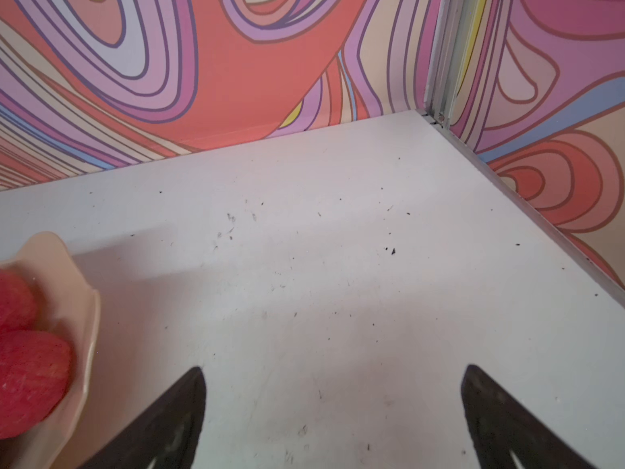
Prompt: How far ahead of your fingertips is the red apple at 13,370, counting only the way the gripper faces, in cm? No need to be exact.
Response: 4 centimetres

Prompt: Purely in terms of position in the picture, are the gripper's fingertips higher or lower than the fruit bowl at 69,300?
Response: lower

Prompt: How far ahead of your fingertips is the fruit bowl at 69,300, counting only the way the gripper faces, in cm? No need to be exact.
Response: 9 centimetres

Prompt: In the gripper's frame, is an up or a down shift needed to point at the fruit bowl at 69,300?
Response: down

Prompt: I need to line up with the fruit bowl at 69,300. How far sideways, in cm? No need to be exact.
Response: 19 centimetres left

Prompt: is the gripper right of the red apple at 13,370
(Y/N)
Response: Y

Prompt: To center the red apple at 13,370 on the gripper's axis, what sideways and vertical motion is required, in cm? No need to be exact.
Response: 18 centimetres left; 5 centimetres down

